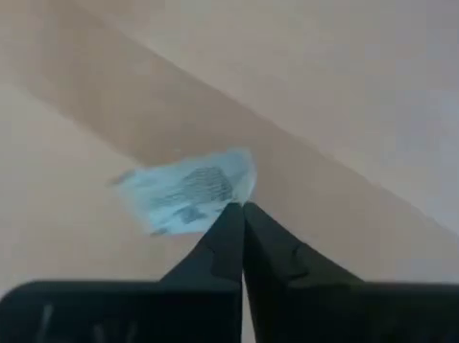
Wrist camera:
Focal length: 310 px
Q: Ignore everything else; how wide is the pale green-white packet?
A: ~1.2 inches
Q: What is the length of the pale green-white packet at its widest or tallest, whichever is longer?
A: ~2.2 inches
Q: I'd like the distance from the camera to the pale green-white packet.
A: ~5.2 inches
